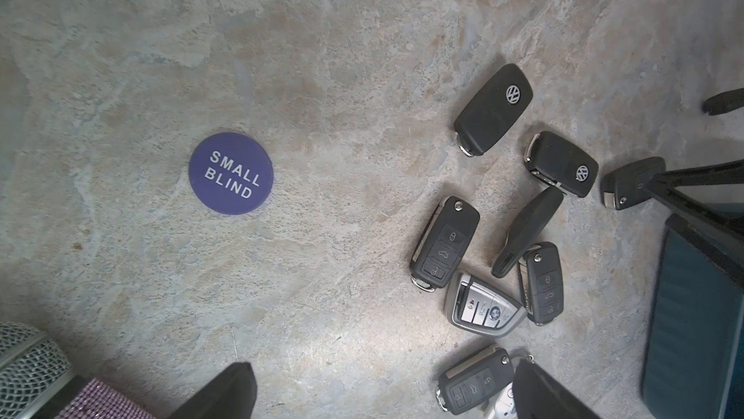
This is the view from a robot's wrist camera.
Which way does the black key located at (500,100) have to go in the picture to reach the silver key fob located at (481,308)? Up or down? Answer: down
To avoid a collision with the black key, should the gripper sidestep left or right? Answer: left
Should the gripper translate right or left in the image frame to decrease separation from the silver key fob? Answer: right
